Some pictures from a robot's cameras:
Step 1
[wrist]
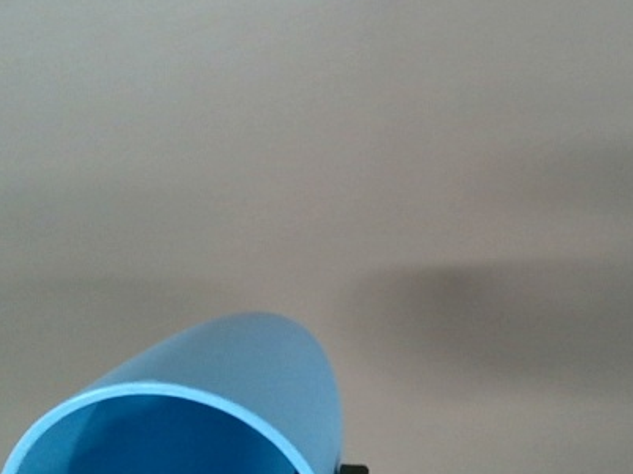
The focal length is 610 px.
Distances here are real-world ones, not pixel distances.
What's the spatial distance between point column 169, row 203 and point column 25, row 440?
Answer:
233 mm
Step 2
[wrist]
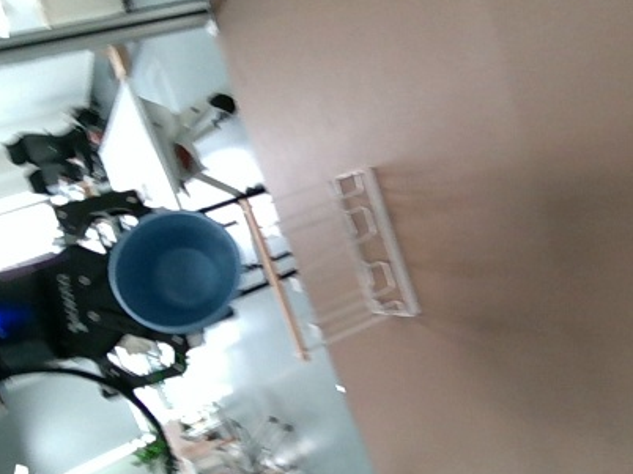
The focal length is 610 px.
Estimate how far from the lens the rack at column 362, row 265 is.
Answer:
1000 mm
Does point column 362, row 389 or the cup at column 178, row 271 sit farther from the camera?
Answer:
point column 362, row 389
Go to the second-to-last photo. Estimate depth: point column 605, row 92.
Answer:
294 mm
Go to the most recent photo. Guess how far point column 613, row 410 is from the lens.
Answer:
600 mm
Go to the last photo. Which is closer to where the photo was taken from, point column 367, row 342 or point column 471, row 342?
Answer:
point column 471, row 342
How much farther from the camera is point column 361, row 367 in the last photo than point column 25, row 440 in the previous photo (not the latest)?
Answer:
1058 mm
